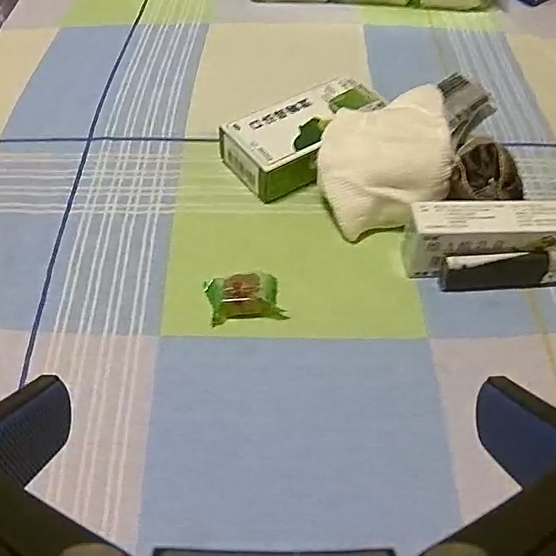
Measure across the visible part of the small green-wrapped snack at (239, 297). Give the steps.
Actual size: about 3.9 cm
Edges: (208, 302), (277, 293)
Size in the image = sqrt((277 - 208)^2 + (302 - 293)^2) = 70 px
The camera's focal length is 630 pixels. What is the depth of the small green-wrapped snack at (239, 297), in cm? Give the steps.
Depth = focal length * actual size / size in the image = 630 * 3.9 / 70 = 35.1 cm
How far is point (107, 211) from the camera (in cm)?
39.9
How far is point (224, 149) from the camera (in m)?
0.426
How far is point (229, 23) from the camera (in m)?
0.565
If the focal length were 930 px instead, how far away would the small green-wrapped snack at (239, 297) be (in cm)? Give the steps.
Depth = focal length * actual size / size in the image = 930 * 3.9 / 70 = 51.8 cm
